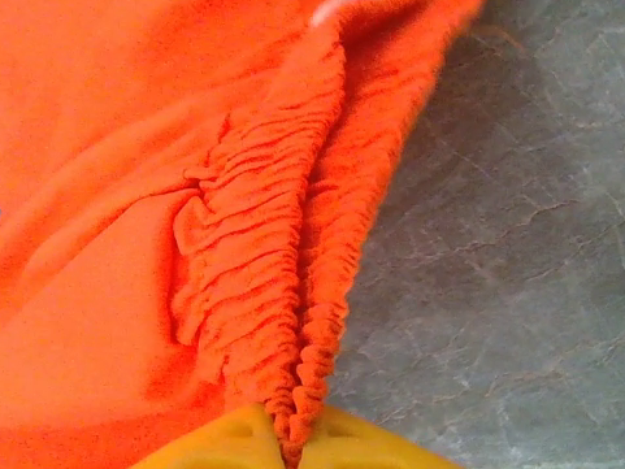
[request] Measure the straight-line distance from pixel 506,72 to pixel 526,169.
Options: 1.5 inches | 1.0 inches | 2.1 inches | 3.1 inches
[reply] 1.5 inches
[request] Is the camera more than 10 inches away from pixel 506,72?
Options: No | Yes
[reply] No
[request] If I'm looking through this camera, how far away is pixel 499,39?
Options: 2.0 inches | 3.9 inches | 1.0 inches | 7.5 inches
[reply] 7.5 inches
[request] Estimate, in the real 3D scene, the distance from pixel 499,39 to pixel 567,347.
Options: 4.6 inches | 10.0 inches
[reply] 4.6 inches
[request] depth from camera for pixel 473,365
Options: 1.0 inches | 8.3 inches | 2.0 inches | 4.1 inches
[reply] 8.3 inches
